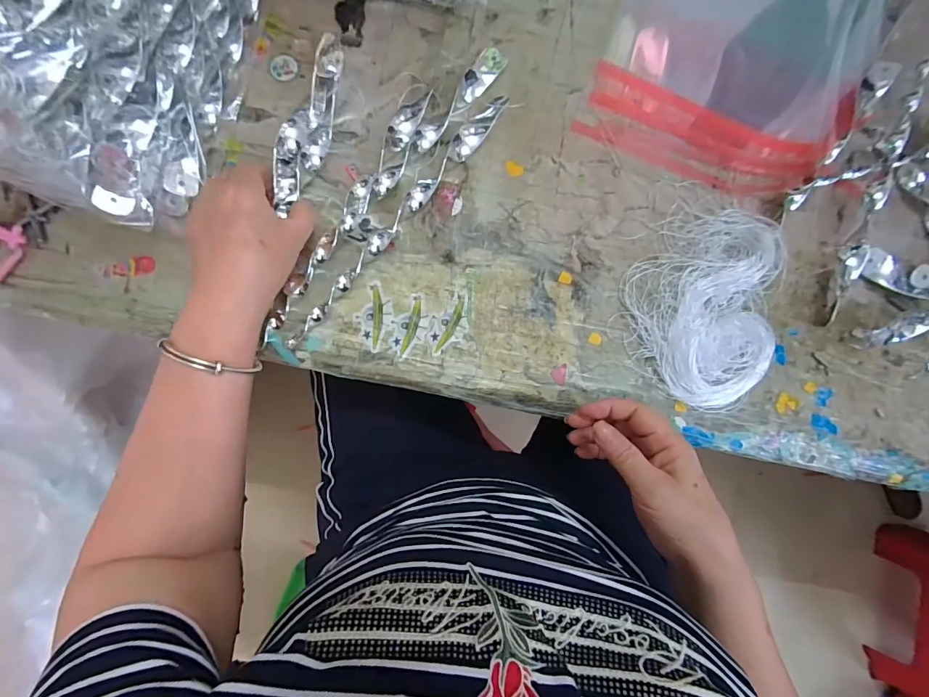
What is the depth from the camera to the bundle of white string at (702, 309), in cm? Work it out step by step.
Edges: (706, 213), (705, 411)
Physical size parallel to the image plane ≈ 18.3 cm
Size in pixels = √((706 - 705)² + (411 - 213)²) = 198 px
Focal length ≈ 420 px
Depth = focal length · physical size / size in pixels = 420 · 18.3 / 198 = 38.8 cm
